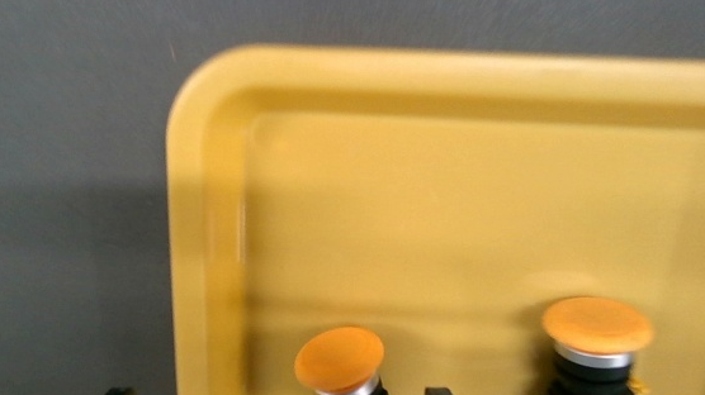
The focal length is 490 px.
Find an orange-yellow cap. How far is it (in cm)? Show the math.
Position in the image: (340, 357)
Edges: (296, 360), (382, 360)
Size in the image = 382 - 296 = 86 px
Actual size ~ 3.8 cm
Depth = focal length * actual size / size in the image = 490 * 3.8 / 86 = 21.7 cm
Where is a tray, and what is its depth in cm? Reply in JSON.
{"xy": [419, 198], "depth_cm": 21.6}
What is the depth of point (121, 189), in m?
0.231
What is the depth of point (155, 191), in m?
0.229
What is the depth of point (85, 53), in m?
0.215
